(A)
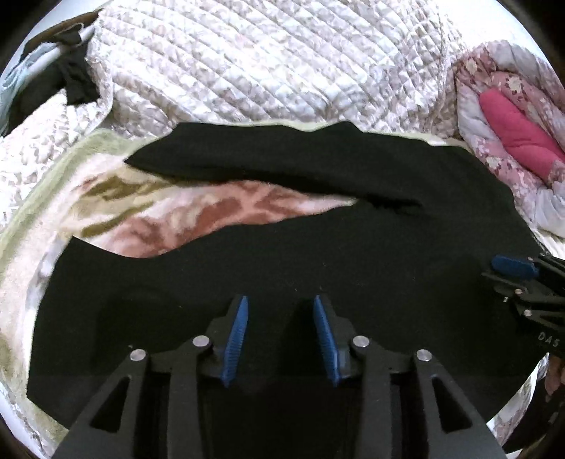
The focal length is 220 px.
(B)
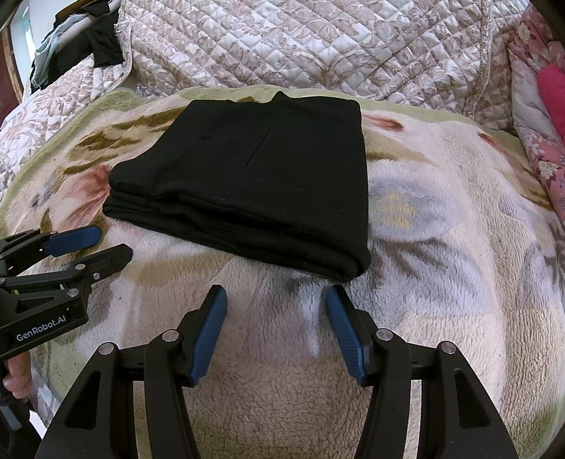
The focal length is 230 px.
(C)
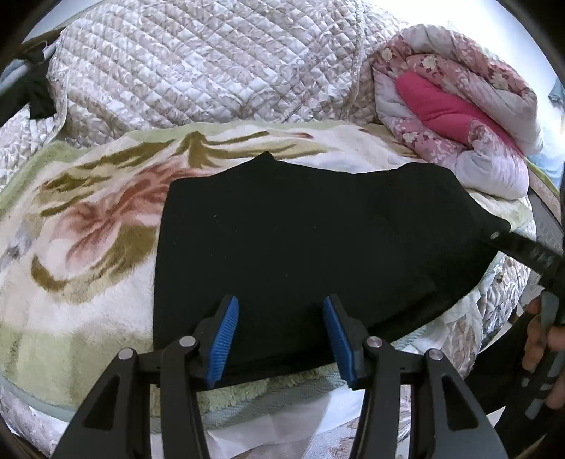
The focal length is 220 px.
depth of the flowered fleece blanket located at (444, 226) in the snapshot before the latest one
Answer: around 14.0 cm
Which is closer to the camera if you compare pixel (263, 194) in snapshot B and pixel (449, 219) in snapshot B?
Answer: pixel (263, 194) in snapshot B
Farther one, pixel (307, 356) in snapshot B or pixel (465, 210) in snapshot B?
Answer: pixel (465, 210) in snapshot B
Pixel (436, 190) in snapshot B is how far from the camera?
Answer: around 16.2 cm
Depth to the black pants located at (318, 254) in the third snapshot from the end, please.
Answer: around 15.2 cm
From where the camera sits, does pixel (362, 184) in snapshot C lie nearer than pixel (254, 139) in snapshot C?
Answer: yep
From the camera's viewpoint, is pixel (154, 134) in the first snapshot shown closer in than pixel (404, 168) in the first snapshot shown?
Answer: nope
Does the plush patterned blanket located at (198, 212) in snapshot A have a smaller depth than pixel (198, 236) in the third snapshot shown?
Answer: nope
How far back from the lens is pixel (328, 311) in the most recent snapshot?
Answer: around 10.8 cm
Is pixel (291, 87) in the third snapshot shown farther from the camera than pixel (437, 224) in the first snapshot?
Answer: yep
